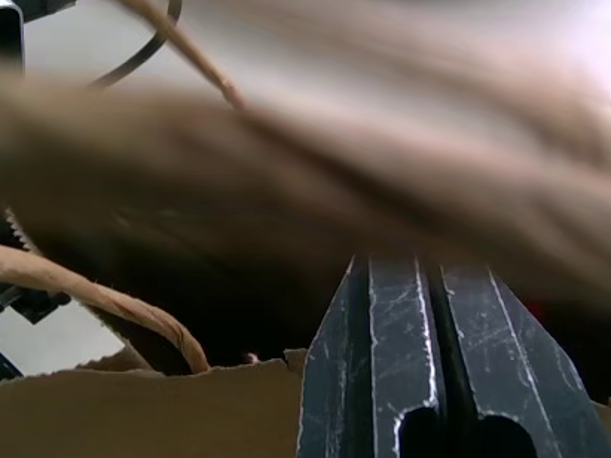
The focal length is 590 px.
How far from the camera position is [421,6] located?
410 millimetres

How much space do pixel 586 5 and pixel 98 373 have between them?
1.244 ft

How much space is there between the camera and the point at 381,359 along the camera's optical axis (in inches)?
2.58

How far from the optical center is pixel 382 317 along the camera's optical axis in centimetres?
7.0

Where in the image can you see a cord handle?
(61, 287)

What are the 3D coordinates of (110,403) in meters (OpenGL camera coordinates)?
(-0.037, -0.033, -0.118)

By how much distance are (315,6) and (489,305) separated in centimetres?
41.2

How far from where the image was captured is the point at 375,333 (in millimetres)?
69

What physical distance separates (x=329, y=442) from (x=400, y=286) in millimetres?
23

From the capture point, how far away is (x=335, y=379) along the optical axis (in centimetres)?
6.5

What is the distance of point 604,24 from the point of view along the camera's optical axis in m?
0.35

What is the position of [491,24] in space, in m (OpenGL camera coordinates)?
(0.125, 0.138, -0.374)

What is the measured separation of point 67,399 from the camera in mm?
120

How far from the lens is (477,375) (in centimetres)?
6.3
